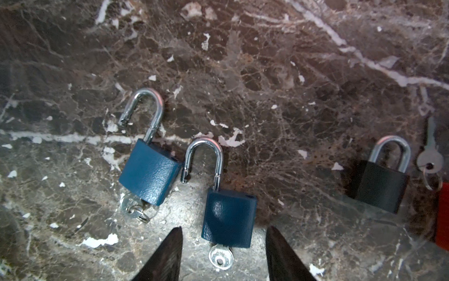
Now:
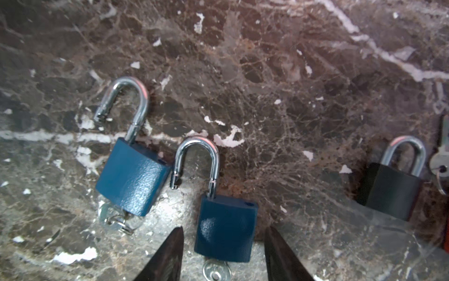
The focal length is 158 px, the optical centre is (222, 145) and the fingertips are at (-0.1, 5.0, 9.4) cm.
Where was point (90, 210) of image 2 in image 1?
[113, 201]
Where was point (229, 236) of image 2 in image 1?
[232, 224]
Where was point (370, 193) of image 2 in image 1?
[359, 188]
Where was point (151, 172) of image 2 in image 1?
[165, 167]
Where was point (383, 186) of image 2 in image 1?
[372, 182]
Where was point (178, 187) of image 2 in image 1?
[188, 182]
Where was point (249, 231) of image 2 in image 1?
[249, 220]
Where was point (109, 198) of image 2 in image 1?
[130, 189]
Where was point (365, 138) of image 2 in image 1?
[354, 138]
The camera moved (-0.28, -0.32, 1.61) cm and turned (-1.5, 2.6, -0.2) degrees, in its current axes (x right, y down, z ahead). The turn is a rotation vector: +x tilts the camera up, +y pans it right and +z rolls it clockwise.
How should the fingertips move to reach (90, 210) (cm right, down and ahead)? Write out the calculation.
Same point in image 1: (113, 201)
Lens distortion: small
Corrected for the turn = (113, 201) rotated by (1.5, -2.6, 0.2) degrees = (103, 198)
Disparity in x = 103 − 90 = 13 px
Pixels from centre = 103 − 222 = -119 px
Depth = (focal length × move right − pixels from centre × move ahead) / disparity = (158 × (-0.28) − (-119) × 1.61) / 13 = (-44.24 − (-191.59)) / 13 = 147.35 / 13 = 11.3 cm
Right of the camera ≈ -9.5 cm
Down from the camera ≈ 4.4 cm
From the fingertips = (right, down, depth) − fingertips = (-9.5, 4.4, 11.3) − (-0.1, 5.0, 9.4) = (-9.4, -0.6, 1.9) cm
Would the fingertips close on that exact spot? no
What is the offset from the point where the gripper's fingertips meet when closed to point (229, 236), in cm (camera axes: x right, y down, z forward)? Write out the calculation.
Same point in image 1: (232, 224)
Lens distortion: small
Corrected for the turn = (232, 224) rotated by (1.5, -2.6, 0.2) degrees = (224, 219)
Disparity in y = 219 − 236 = -17 px
Pixels from centre = 219 − 145 = 74 px
Depth = (focal length × move down − pixels from centre × move ahead) / disparity = (158 × (-0.32) − 74 × 1.61) / (-17) = (-50.56 − 119.14) / (-17) = -169.7 / (-17) = 10.0 cm
Right of the camera ≈ 0.5 cm
Down from the camera ≈ 5.4 cm
From the fingertips = (right, down, depth) − fingertips = (0.5, 5.4, 10.0) − (-0.1, 5.0, 9.4) = (0.6, 0.4, 0.6) cm
Would the fingertips close on that exact spot? yes
